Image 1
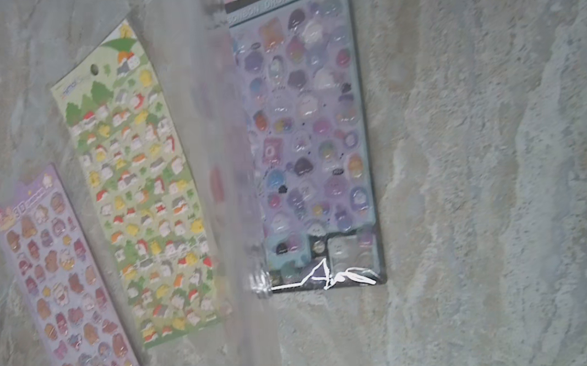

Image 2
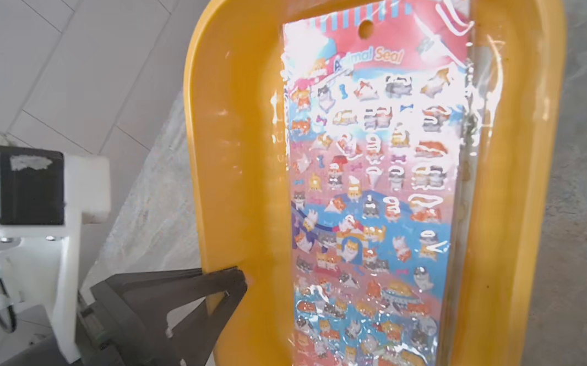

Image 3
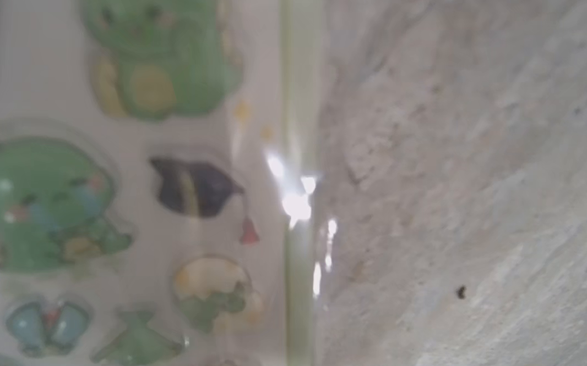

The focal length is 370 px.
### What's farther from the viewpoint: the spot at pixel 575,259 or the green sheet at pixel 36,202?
the spot at pixel 575,259

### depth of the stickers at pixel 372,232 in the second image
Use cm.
~20.4 centimeters

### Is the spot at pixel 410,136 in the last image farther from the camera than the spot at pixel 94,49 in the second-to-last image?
no

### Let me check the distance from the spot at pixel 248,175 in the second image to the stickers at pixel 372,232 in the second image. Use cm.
~9.4 centimeters

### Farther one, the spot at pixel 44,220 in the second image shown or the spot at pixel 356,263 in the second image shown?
the spot at pixel 356,263 in the second image shown

